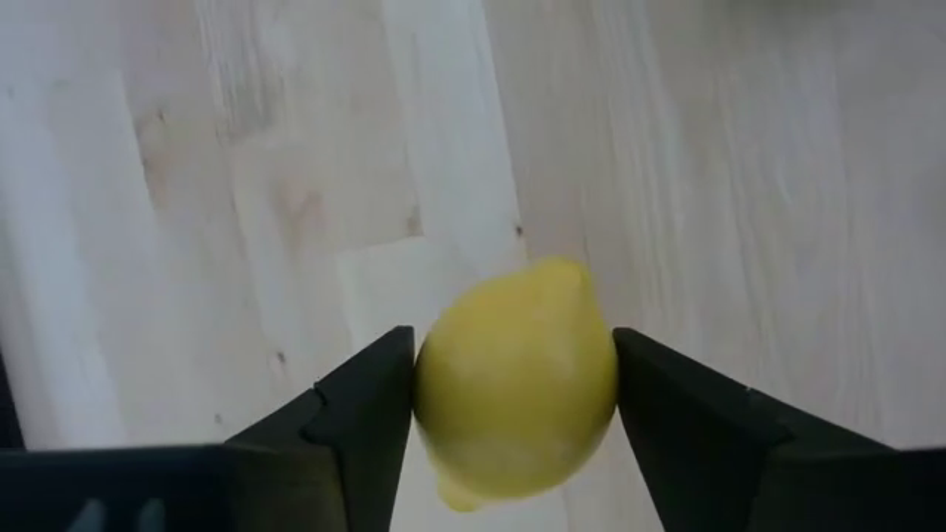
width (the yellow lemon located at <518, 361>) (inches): 1.6
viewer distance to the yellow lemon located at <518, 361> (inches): 3.3
